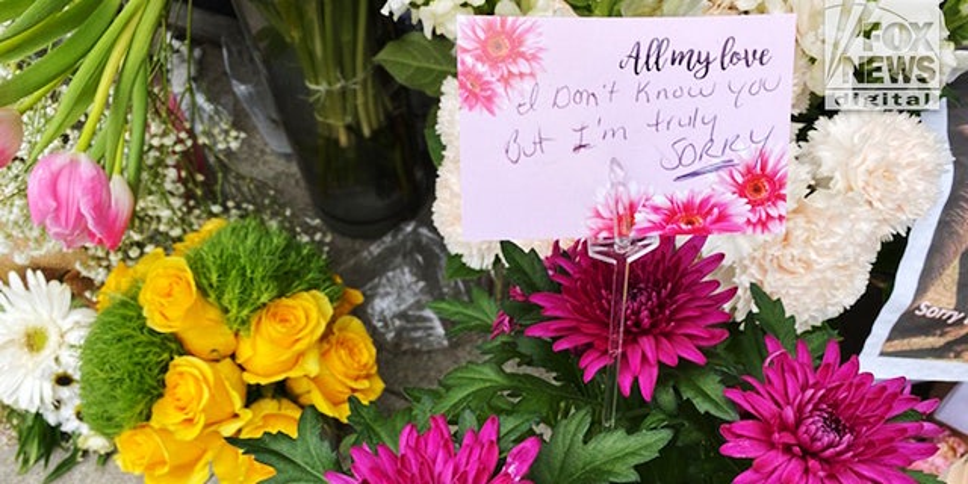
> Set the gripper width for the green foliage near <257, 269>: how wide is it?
5.7 centimetres
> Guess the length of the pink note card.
8.9 centimetres
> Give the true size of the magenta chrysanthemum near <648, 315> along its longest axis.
5.8 centimetres
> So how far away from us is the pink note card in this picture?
39.3 centimetres
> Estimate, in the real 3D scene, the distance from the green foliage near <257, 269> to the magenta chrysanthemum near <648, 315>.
22.0 centimetres
